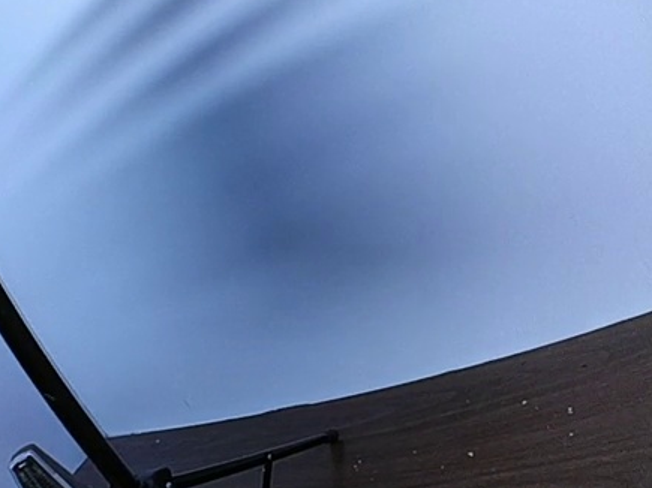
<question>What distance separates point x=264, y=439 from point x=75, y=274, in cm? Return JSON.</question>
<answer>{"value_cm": 43.2}</answer>
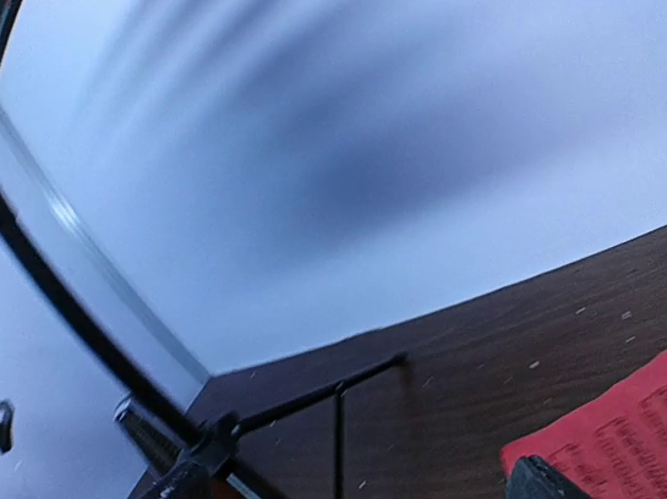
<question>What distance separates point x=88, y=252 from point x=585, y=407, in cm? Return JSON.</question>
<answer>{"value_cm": 100.9}</answer>
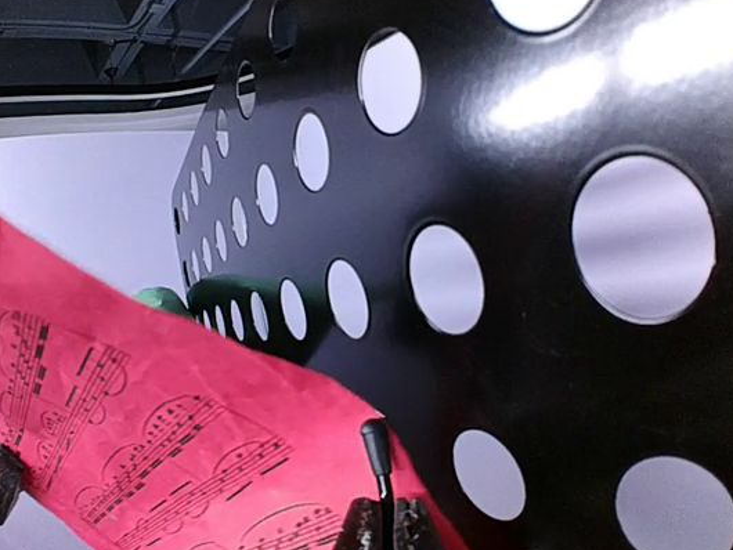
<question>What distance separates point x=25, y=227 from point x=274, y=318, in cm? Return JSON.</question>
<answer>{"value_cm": 69.4}</answer>
